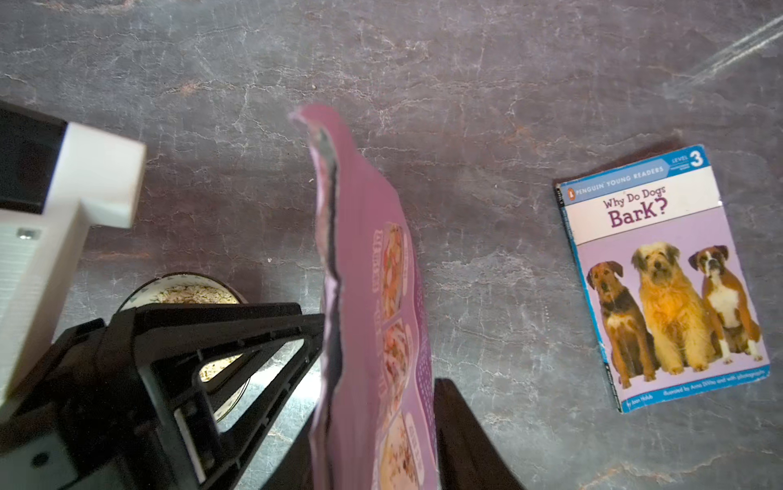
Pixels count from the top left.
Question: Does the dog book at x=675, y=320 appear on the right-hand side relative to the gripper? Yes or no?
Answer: Yes

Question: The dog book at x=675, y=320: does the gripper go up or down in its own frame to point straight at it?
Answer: Down

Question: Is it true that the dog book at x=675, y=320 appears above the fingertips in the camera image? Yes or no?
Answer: Yes

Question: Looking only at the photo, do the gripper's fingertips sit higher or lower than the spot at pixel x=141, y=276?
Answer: Lower

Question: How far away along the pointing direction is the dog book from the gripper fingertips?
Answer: About 0.158 meters

